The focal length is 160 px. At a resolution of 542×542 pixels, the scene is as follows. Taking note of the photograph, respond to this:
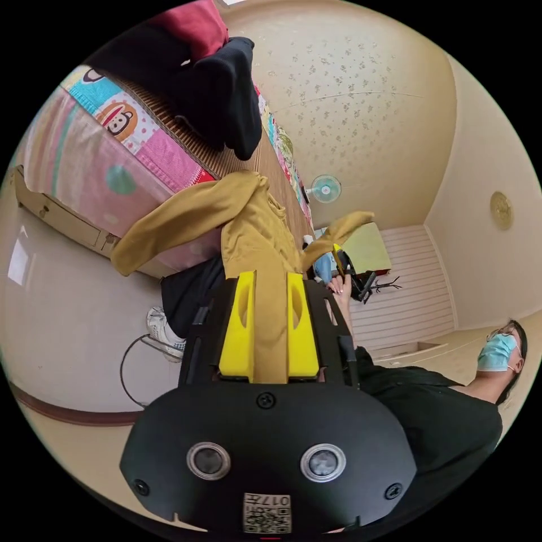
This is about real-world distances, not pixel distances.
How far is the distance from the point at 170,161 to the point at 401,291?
359.0cm

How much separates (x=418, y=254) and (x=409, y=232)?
541mm

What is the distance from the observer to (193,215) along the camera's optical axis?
294 mm

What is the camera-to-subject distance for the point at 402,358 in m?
1.528

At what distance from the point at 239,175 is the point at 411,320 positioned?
3517 millimetres

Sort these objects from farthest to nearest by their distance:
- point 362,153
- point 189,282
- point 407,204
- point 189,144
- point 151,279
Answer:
point 407,204 → point 362,153 → point 151,279 → point 189,282 → point 189,144

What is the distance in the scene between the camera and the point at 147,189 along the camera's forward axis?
228mm

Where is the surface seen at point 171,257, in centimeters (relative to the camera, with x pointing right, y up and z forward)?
(-36.3, 6.7, 48.9)

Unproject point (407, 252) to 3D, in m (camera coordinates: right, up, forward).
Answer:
(2.825, 0.516, 2.688)

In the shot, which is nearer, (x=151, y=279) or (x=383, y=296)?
(x=151, y=279)

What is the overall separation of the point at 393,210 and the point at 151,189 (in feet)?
11.886

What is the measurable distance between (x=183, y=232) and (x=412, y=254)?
3905 millimetres

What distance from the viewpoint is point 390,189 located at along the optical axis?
6.847ft

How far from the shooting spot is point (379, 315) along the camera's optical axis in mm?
2608

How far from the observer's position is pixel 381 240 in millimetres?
2657

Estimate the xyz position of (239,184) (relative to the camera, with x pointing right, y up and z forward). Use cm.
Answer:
(-9.0, 23.2, 36.0)

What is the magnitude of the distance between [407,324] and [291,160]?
332.6 cm

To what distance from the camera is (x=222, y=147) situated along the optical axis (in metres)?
0.342

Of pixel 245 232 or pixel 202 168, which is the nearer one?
pixel 202 168

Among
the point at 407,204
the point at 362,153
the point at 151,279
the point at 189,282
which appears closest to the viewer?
the point at 189,282

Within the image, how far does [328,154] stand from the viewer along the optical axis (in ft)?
5.657

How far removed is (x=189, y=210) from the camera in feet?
0.915

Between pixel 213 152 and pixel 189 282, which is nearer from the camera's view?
pixel 213 152
